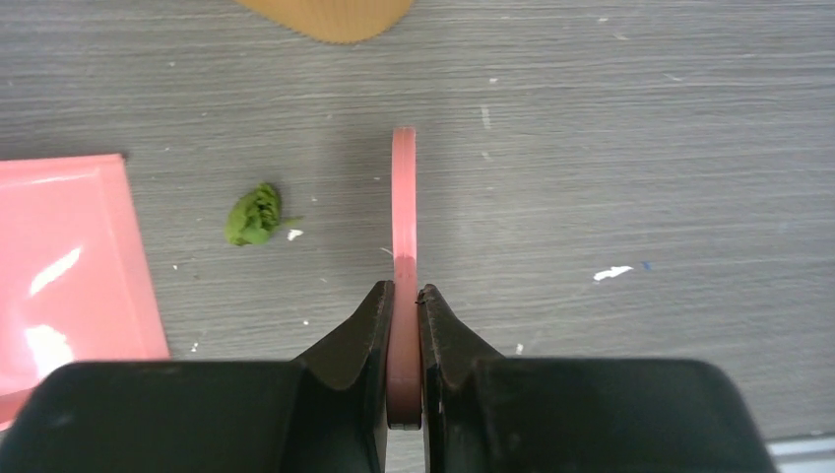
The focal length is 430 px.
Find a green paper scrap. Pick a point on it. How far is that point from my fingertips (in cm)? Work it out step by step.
Where the fingertips would meet: at (403, 293), depth: about 14.9 cm
Green paper scrap: at (253, 222), depth: about 26.4 cm
Forward = object depth - fingertip depth = 26.4 - 14.9 = 11.5 cm
Right of the fingertips: about -9.6 cm
Down from the fingertips: about -3.0 cm
Straight-line distance = sqrt(forward^2 + right^2 + down^2) = sqrt(11.5^2 + (-9.6)^2 + (-3.0)^2) = 15.3 cm
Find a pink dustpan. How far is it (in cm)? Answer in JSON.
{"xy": [79, 314], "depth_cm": 28.1}
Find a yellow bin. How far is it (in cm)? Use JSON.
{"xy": [335, 20], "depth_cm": 26.7}
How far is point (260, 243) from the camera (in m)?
0.288
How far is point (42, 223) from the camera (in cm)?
27.0
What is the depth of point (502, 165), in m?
0.298
